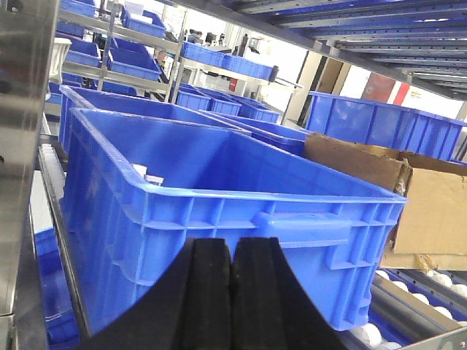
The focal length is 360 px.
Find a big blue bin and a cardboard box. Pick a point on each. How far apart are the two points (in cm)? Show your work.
Big blue bin: at (147, 216), depth ~ 26.0 cm
Cardboard box: at (428, 238), depth ~ 67.7 cm
Gap in the image plane ~ 44.8 cm
Depth gap = 67.7 - 26.0 = 41.7 cm
Straight-line distance = sqrt(gap in the image plane**2 + depth gap**2) = sqrt(44.8**2 + 41.7**2) = 61.2 cm
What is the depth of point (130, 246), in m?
0.28
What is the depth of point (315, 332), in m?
0.07
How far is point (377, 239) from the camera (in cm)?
41.3
